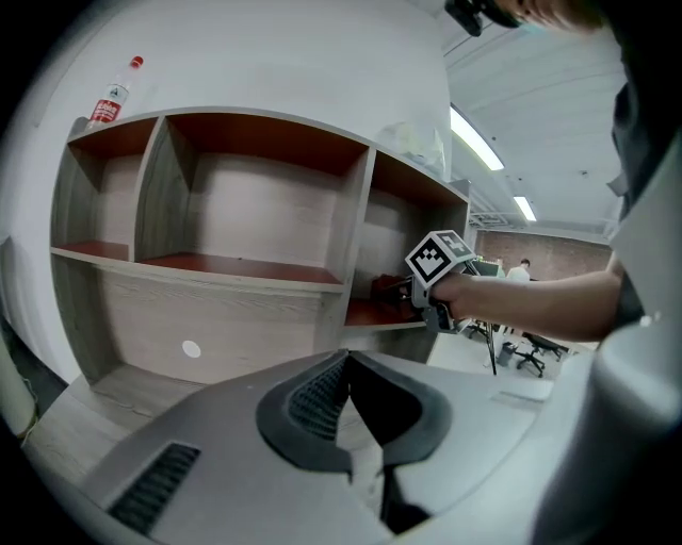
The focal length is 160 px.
depth at the point at <465, 194>: 0.296 m
depth at the point at <377, 199>: 0.361 m
depth at the point at <379, 250>: 0.390 m
depth at the point at <478, 162>: 1.945 m
depth at the point at <307, 240>: 0.328 m
depth at the point at <271, 302>: 0.319 m
